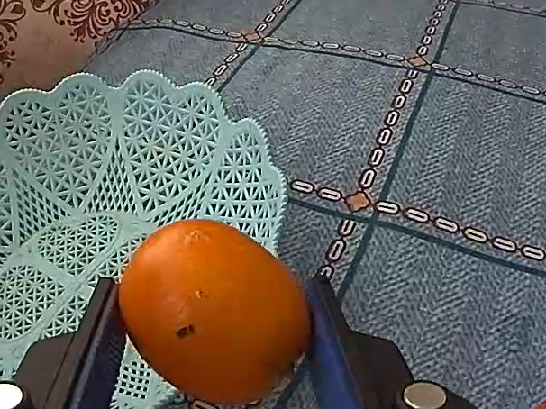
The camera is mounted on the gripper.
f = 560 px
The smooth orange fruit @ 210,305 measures 4 cm across.
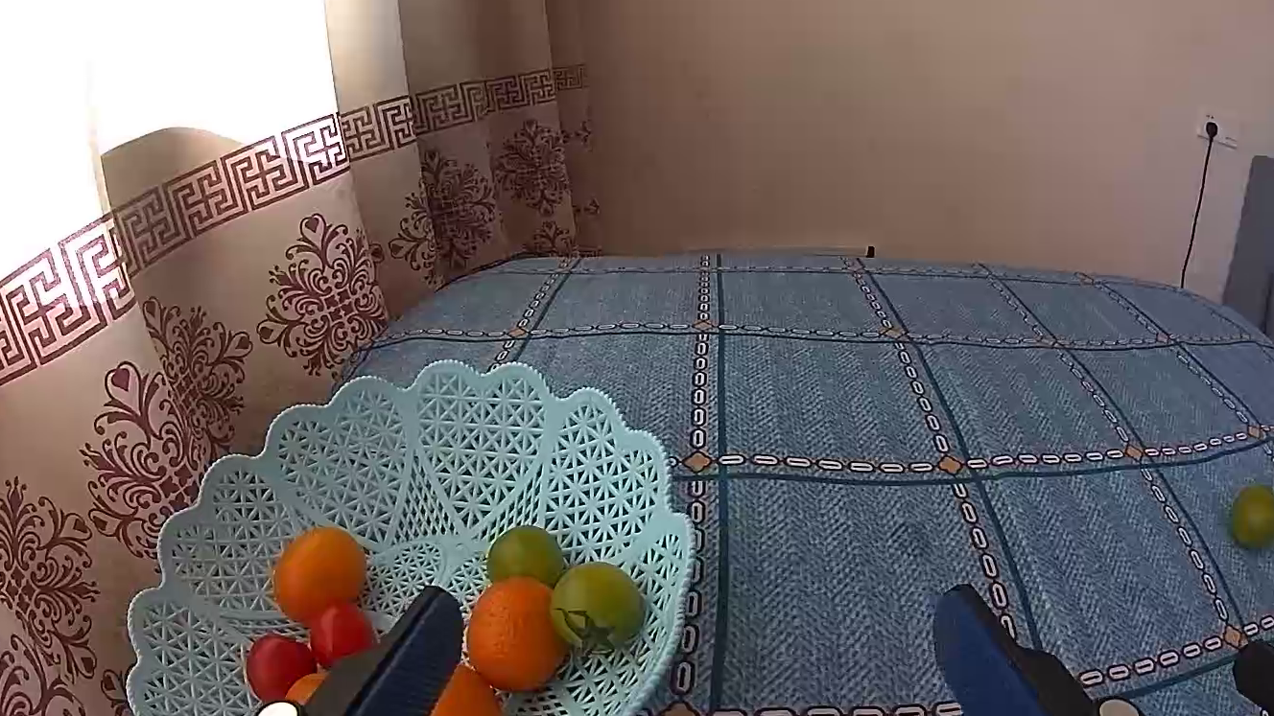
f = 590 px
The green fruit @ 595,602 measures 3 cm across.
